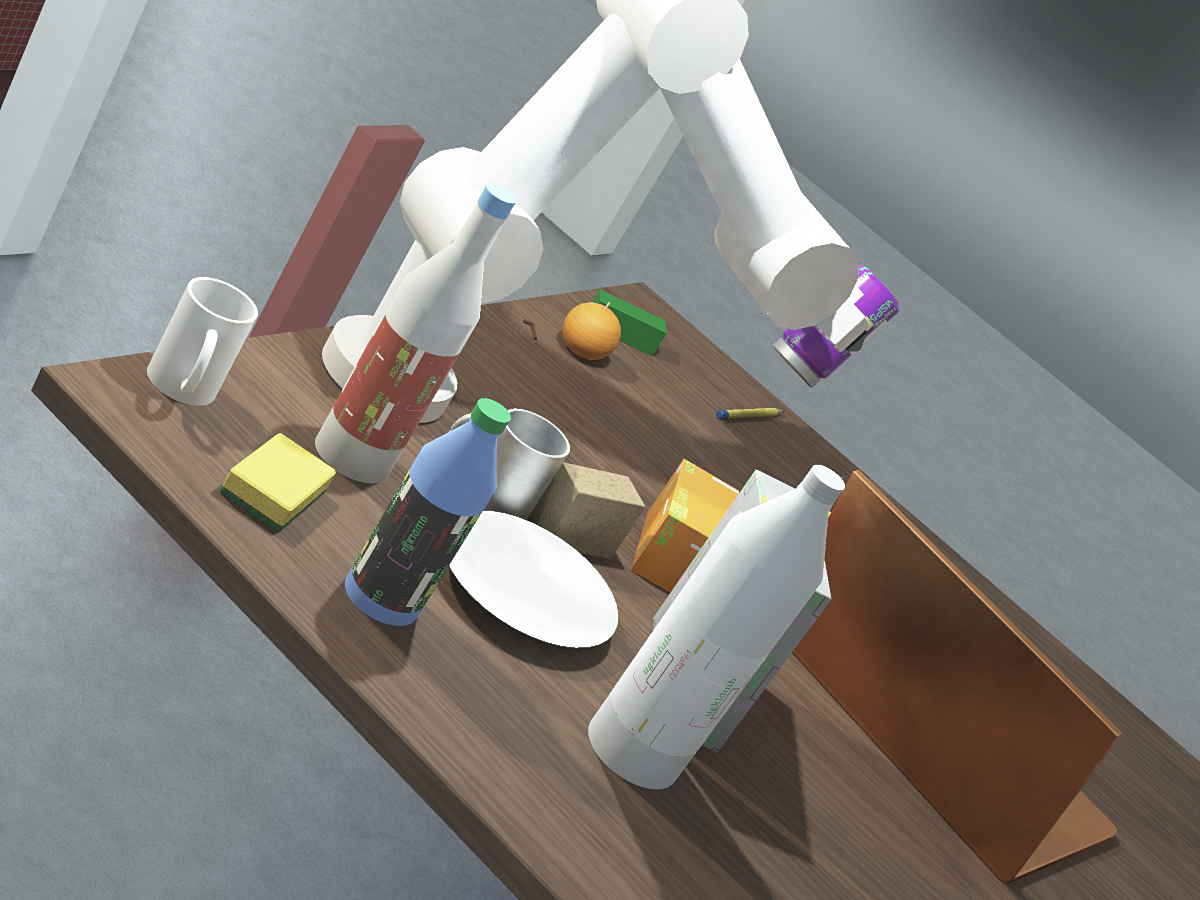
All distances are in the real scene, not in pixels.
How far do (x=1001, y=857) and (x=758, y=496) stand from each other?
40.9 centimetres

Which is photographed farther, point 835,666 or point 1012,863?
point 835,666

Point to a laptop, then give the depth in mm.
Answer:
[955,692], 1747 mm

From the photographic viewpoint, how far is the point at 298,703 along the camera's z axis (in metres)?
2.991

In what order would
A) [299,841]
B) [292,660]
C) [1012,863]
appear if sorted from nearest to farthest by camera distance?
[292,660] → [1012,863] → [299,841]

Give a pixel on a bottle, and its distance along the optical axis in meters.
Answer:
(716, 634), 1.514 meters

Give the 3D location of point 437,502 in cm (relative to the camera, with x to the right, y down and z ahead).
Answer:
(-13.1, 4.2, 152.8)

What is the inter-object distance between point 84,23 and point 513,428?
1901 mm

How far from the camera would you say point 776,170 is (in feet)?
5.983

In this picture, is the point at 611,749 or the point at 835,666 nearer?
the point at 611,749

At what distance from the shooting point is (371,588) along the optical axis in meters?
1.575

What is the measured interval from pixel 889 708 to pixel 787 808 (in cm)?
19.3

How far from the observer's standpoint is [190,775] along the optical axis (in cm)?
274.0

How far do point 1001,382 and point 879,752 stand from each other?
169.33 inches

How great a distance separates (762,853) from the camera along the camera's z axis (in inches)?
63.02

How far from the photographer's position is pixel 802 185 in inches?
259.05

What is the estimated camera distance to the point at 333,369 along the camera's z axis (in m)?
1.860

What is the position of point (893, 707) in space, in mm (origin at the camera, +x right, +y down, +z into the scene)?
(280, 246, 1811)

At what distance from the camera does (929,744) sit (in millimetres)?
1787
